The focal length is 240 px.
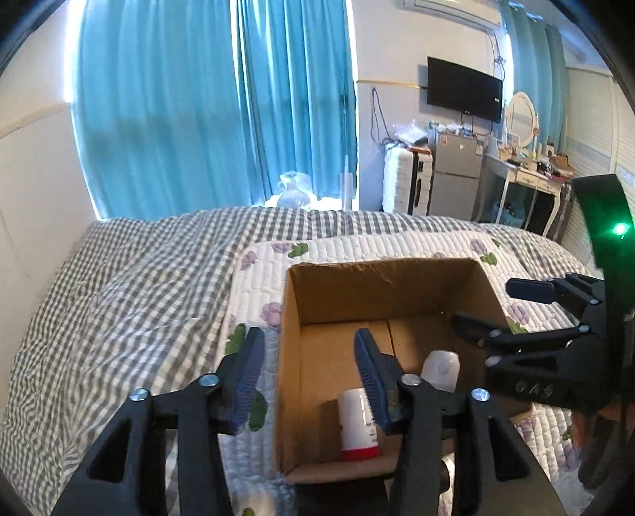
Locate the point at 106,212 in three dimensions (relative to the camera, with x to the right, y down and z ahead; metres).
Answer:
(-0.689, -0.203, 0.606)

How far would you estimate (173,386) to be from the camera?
188 mm

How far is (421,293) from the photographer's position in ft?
0.872

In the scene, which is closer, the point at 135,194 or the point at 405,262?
the point at 405,262

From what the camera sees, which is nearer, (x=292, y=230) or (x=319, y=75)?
(x=292, y=230)

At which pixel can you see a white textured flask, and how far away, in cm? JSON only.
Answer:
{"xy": [441, 366], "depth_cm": 20.7}

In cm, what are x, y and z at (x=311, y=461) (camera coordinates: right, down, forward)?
(0.3, 19.1, 19.2)

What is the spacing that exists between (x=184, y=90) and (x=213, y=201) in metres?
0.720

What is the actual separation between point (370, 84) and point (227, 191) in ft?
4.474

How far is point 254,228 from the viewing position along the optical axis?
450mm

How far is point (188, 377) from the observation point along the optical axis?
0.212 meters

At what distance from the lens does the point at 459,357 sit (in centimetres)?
24.8

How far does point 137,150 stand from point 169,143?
0.677 feet

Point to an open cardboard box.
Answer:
[289, 317]

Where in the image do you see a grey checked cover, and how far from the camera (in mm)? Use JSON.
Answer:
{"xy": [139, 298], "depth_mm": 295}

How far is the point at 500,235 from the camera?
421mm

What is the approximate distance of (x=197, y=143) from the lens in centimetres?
112.4

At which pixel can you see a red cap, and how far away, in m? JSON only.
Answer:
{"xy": [360, 454], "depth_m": 0.173}

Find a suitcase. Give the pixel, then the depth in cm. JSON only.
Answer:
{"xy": [404, 183], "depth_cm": 148.9}

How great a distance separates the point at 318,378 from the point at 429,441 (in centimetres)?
22.7

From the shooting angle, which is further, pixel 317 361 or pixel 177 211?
pixel 177 211

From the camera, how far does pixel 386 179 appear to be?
1.727 meters
